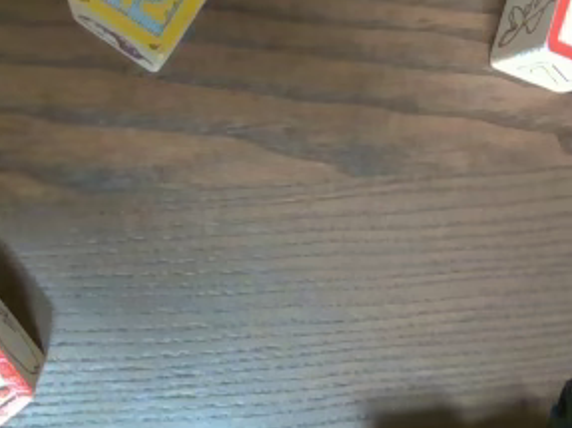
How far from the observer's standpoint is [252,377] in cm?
20.8

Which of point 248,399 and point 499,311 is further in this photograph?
point 499,311

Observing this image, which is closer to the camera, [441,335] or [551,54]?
[551,54]

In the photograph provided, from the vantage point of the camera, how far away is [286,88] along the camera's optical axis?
0.668 feet

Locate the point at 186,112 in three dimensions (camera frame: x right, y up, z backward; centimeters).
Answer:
(-3.1, 3.1, -19.6)

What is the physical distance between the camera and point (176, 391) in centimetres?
20.2

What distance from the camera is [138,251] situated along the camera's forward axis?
19.6 centimetres

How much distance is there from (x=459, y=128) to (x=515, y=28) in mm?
36

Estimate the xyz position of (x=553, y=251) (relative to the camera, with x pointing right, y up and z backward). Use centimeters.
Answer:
(9.1, -1.3, -23.2)

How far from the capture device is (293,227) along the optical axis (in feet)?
0.681

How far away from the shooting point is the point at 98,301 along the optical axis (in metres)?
0.194

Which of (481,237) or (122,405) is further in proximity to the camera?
(481,237)

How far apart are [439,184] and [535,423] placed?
9.1 centimetres

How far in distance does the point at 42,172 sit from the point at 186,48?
5.7cm

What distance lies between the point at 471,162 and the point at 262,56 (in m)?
0.079

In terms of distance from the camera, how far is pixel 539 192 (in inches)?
9.00

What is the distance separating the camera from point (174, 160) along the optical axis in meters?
0.196

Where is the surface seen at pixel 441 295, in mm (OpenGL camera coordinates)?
(51, -27, -222)

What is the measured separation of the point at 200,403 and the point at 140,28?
0.378 ft

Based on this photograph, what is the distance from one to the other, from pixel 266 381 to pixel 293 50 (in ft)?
0.346

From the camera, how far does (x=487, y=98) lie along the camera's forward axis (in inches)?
8.71
